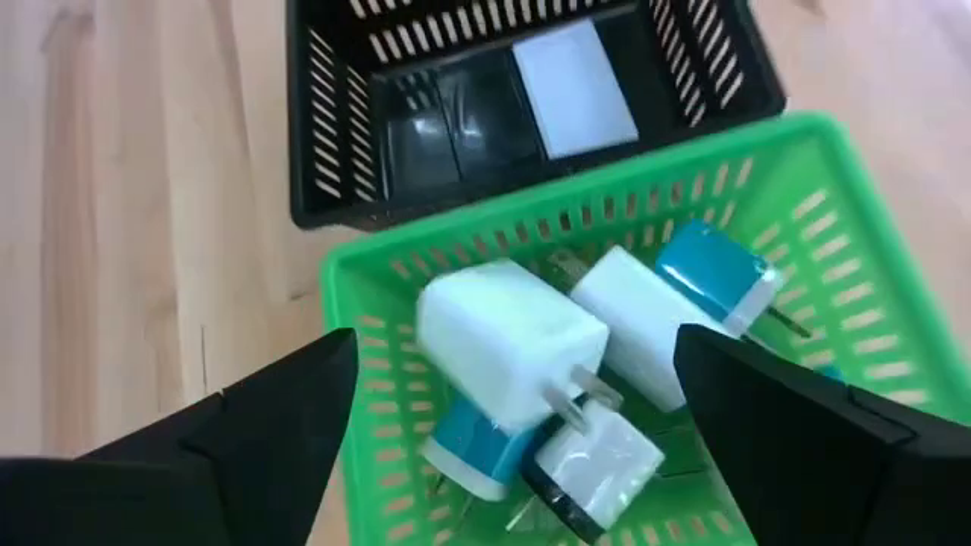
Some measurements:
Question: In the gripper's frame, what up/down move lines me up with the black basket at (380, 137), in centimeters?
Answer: up by 3.3

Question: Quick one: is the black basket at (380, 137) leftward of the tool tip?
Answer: yes

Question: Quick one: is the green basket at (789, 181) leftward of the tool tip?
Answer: no

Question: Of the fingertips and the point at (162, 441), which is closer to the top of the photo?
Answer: the fingertips

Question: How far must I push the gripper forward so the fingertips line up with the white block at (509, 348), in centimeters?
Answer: 3.5

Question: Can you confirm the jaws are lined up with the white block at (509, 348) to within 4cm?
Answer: yes

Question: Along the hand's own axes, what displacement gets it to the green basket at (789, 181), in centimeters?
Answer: right by 7.9 / up by 2.9 / forward by 4.8

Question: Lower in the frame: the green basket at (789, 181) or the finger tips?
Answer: the finger tips

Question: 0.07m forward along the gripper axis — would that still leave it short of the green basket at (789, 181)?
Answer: no

